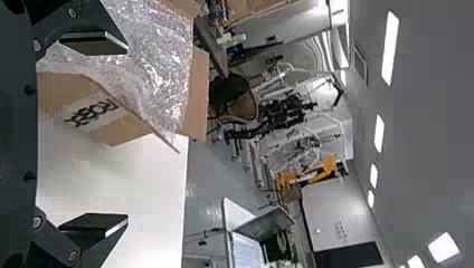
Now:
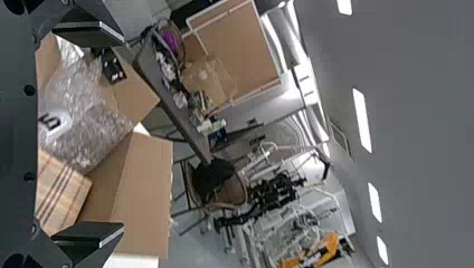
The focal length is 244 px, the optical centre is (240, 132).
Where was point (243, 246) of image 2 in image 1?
[248, 157]
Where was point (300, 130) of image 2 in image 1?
[320, 53]
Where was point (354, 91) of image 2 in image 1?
[390, 14]
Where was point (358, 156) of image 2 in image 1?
[374, 87]
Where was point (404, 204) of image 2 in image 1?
[406, 139]
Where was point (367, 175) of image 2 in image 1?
[378, 107]
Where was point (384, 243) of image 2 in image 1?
[376, 170]
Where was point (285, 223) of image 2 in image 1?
[290, 143]
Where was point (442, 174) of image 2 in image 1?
[453, 114]
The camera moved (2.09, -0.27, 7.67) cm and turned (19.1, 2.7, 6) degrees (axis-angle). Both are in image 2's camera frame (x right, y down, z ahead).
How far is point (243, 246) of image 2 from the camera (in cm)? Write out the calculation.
Match in image 1: (248, 157)
Lens distortion: small
With the camera's turn undone = (248, 157) rotated by (-19.1, -2.7, -6) degrees = (244, 245)
Parallax in x = 244 - 243 = 1 px, too small to triangulate
Depth by eye ~ 384.1 cm
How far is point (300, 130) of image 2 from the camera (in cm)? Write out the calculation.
Match in image 1: (320, 53)
Lens distortion: small
With the camera's turn undone = (320, 53) rotated by (-19.1, -2.7, -6) degrees = (300, 131)
Parallax in y = 131 - 130 = 1 px, too small to triangulate
Depth by eye ~ 514.9 cm
